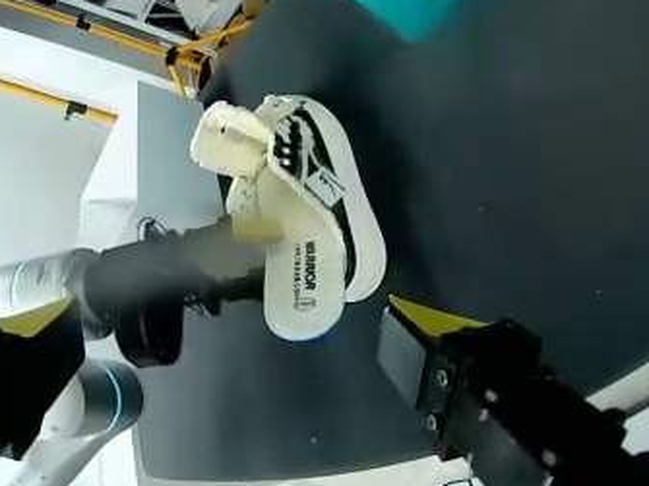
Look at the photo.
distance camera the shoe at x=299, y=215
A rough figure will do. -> That's 15 inches.
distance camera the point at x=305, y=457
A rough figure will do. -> That's 16 inches.
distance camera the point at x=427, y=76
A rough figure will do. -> That's 14 inches.
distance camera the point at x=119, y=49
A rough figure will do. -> That's 77 inches.
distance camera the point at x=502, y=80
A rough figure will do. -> That's 12 inches.
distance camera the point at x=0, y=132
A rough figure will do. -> That's 57 inches.
